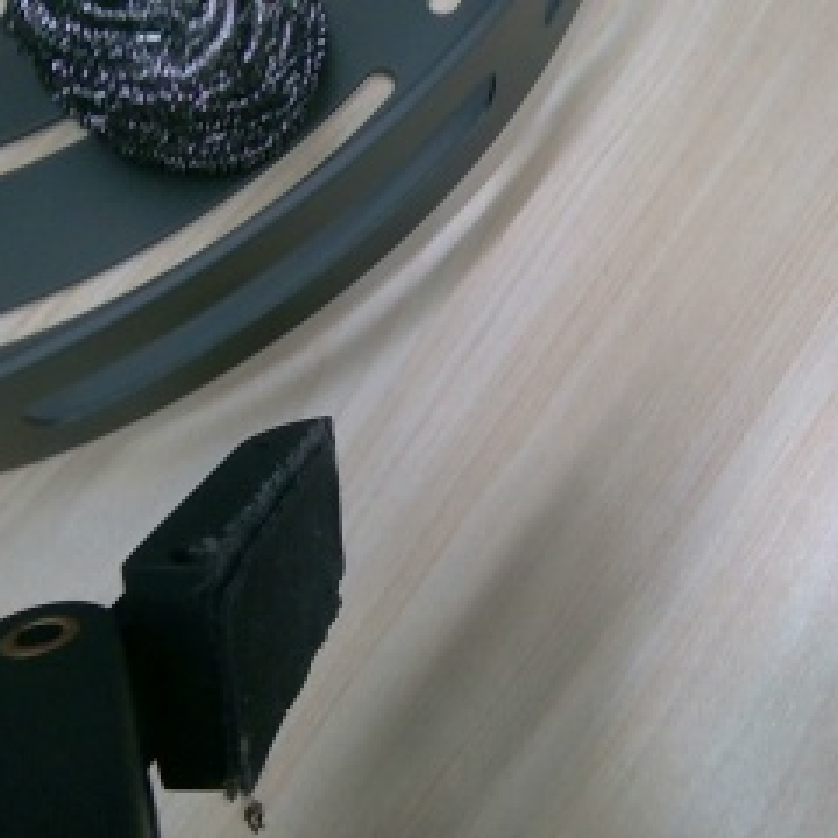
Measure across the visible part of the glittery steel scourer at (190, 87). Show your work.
Real span ~ 5.2 cm
Edges: (47, 87), (315, 87)
Apparent span = 315 - 47 = 268 px
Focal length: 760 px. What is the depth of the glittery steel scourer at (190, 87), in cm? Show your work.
Distance = focal length * real span / apparent span = 760 * 5.2 / 268 = 14.7 cm
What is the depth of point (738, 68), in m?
0.189
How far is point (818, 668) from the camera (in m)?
0.156
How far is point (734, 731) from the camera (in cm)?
15.3
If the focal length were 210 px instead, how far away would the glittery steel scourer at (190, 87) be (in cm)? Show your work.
Distance = focal length * real span / apparent span = 210 * 5.2 / 268 = 4.1 cm
